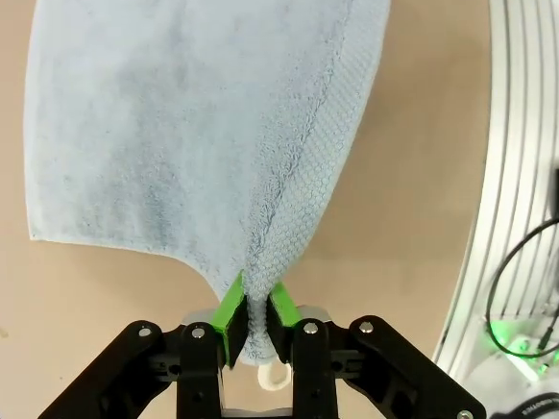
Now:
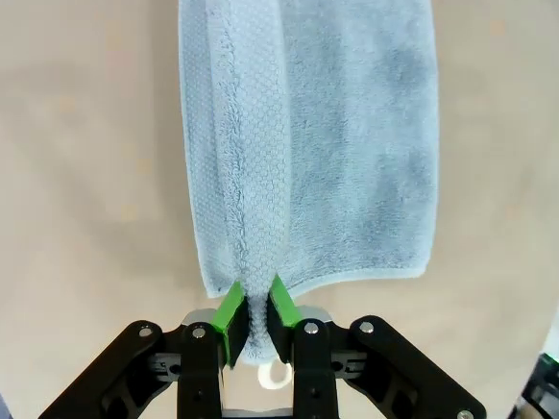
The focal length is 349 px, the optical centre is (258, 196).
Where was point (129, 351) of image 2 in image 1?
on the gripper
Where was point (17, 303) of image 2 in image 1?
out of view
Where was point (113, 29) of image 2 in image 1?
[4, 83]
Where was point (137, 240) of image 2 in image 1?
[7, 197]
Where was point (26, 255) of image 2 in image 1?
out of view
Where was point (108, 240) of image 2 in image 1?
out of view
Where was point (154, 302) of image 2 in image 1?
[13, 235]
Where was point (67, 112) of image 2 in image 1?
out of view
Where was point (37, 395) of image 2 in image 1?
out of view
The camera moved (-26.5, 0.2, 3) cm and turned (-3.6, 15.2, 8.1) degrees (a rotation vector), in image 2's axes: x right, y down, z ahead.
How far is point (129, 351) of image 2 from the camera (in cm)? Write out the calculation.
Match in image 1: it moves with the camera, so can't triangulate
Estimated depth ~ 9.7 cm
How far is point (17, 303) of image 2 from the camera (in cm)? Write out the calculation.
Match in image 1: out of view, so can't triangulate
Estimated depth ~ 19.1 cm
